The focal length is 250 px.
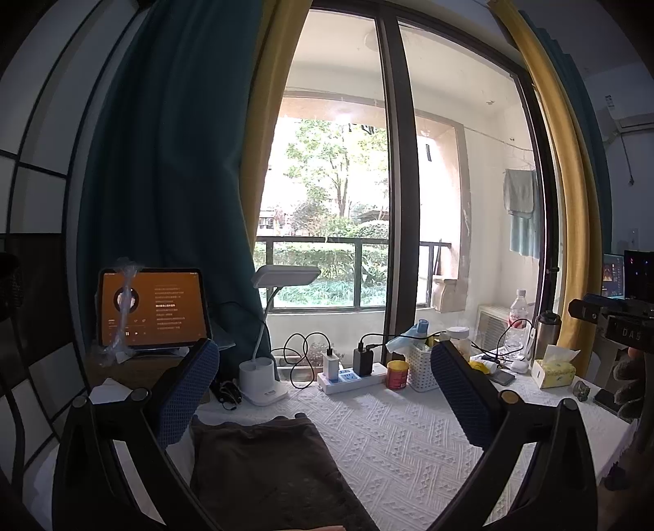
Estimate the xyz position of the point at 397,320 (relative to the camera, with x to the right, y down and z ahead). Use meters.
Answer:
(0.209, 0.143, 0.678)

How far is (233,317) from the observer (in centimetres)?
50.7

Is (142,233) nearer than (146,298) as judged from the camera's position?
No

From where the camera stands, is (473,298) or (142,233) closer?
(142,233)

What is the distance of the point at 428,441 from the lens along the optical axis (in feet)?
1.158

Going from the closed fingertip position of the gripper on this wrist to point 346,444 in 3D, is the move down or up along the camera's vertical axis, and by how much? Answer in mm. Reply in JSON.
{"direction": "down", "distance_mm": 275}

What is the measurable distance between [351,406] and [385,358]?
0.260 meters

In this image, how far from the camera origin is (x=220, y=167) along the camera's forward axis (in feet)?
1.372

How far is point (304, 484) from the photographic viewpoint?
26.0 centimetres

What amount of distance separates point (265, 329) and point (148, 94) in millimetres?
647

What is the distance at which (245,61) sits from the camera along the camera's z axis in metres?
0.370

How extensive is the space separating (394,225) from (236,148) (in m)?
0.464

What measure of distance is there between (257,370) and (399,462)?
13.64 inches

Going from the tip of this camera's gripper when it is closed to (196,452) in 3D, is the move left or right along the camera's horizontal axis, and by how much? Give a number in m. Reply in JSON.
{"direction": "left", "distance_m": 0.203}

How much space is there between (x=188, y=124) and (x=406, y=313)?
2.362ft

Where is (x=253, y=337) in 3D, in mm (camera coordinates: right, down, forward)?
(-155, 150, 529)

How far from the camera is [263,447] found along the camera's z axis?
0.331 m

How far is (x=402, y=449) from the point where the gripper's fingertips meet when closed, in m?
0.379

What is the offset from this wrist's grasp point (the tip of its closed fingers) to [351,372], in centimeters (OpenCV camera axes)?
(7.2, 23.0, 47.5)

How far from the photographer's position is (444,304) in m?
2.175

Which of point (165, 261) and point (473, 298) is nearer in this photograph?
point (165, 261)

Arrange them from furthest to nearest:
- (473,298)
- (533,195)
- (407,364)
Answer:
(473,298)
(533,195)
(407,364)

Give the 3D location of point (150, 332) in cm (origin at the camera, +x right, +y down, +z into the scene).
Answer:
(-32.3, 11.8, 37.7)

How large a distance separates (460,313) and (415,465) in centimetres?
224.0

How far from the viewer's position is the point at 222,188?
0.433m

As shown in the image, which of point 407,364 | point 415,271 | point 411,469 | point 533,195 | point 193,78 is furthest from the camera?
point 533,195

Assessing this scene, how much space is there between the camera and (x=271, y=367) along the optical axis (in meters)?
0.535
